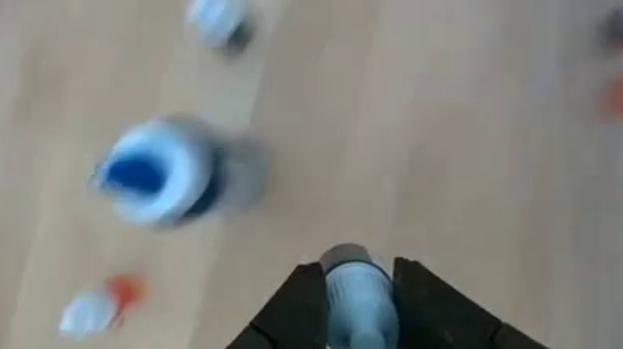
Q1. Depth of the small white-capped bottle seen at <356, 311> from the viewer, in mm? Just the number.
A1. 88

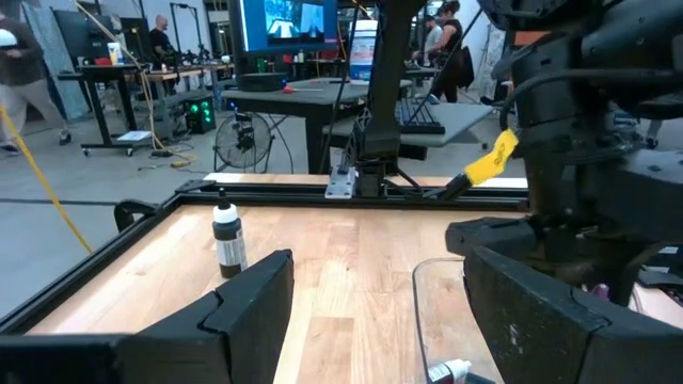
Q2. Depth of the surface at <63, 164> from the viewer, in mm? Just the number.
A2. 3645

